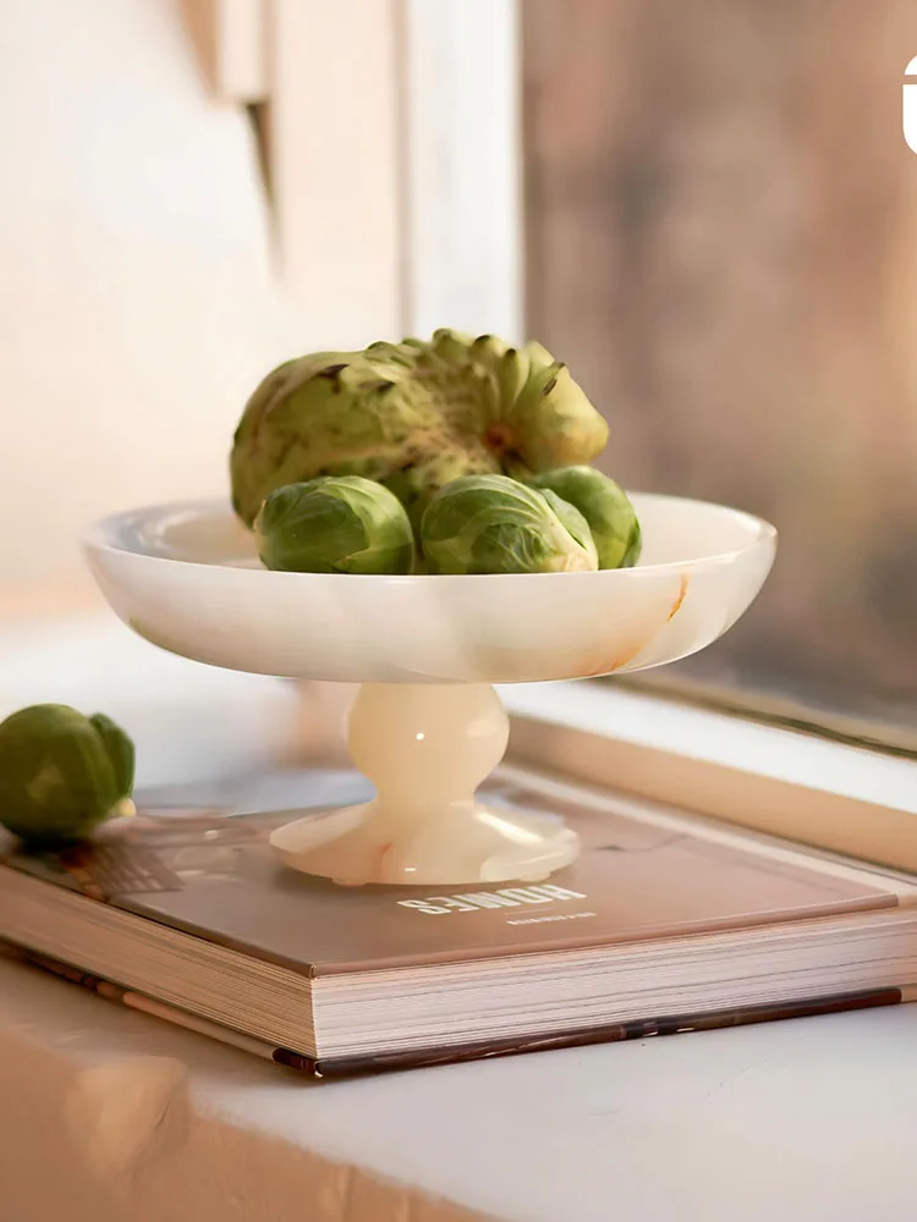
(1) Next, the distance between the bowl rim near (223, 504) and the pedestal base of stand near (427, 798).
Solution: about 17.1 centimetres
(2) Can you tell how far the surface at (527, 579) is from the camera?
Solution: about 88.8 centimetres
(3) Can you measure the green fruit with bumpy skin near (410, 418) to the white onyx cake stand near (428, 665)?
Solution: about 9.9 centimetres
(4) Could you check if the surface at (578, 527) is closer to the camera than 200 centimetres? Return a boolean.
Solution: true
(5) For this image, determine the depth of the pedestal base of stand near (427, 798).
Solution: about 98.4 centimetres
